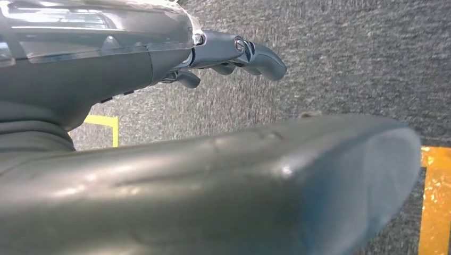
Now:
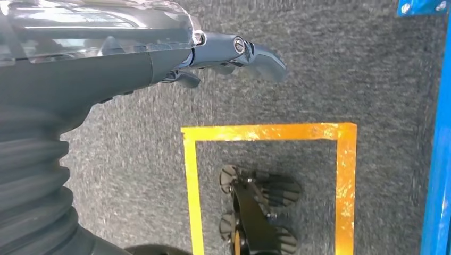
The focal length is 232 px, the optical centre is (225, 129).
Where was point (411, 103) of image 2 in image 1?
out of view
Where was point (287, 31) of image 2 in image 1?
[364, 34]
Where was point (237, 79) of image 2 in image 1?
[299, 90]
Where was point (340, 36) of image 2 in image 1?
[441, 35]
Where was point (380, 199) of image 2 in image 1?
out of view
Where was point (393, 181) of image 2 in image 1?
out of view
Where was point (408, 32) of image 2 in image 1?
out of view
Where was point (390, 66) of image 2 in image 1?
out of view
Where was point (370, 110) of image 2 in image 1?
out of view
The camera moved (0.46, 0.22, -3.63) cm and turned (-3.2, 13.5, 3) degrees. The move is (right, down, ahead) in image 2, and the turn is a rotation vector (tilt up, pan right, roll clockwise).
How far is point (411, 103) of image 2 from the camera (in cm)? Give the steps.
In image 1: out of view, so can't triangulate
Depth by eye: about 36.0 cm
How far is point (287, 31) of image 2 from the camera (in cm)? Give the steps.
In image 1: (364, 34)
Lens distortion: small
Corrected for the turn = (364, 34) rotated by (3.2, -13.5, -3) degrees = (295, 24)
Parallax in x = 295 - 287 = 8 px, too small to triangulate
Depth by eye: about 40.6 cm
